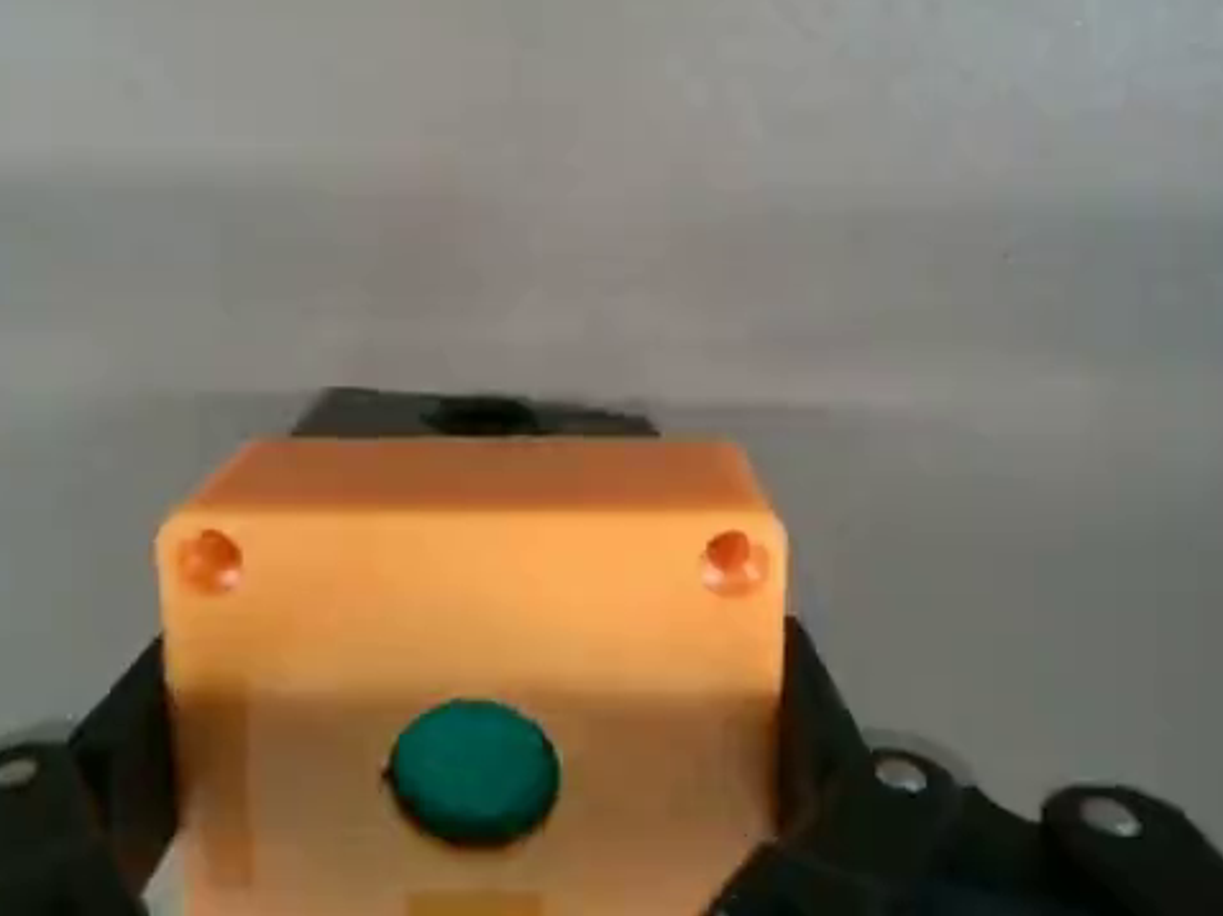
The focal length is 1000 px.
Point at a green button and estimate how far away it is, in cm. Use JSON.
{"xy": [472, 766], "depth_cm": 12.4}
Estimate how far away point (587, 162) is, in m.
0.191
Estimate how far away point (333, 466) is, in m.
0.140
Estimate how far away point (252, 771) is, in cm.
12.4
